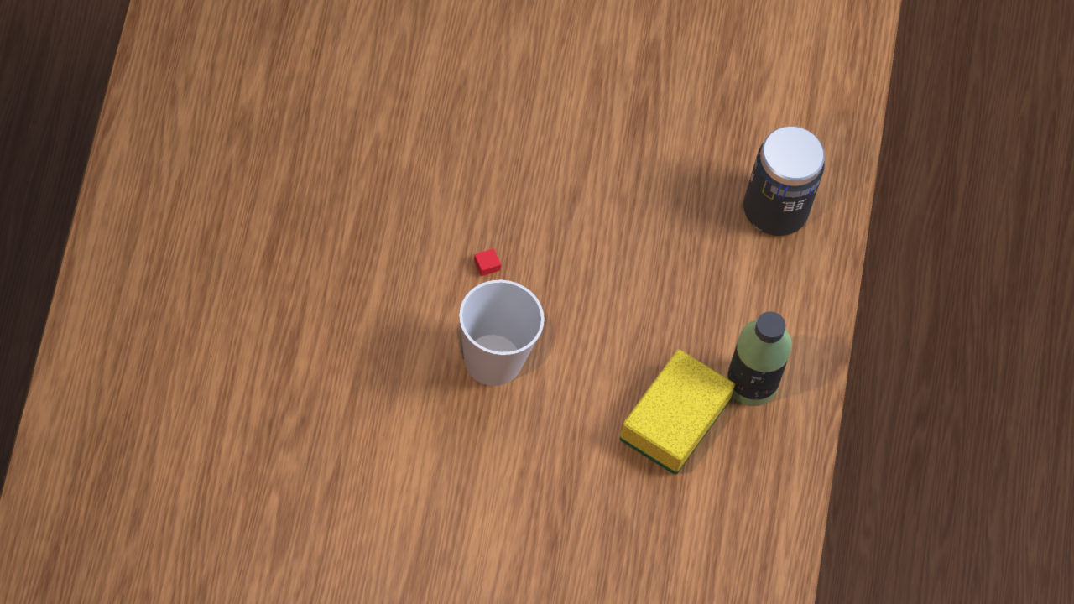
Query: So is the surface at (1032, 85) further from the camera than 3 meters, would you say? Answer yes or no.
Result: Yes
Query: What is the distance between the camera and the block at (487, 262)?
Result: About 4.19 meters
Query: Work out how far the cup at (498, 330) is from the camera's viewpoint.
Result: About 4.15 meters
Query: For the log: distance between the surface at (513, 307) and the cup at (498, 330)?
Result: About 0.05 meters
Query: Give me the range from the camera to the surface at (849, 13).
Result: About 4.40 meters
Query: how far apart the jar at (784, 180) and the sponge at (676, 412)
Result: About 0.27 meters
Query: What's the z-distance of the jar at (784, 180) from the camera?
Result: About 4.16 meters
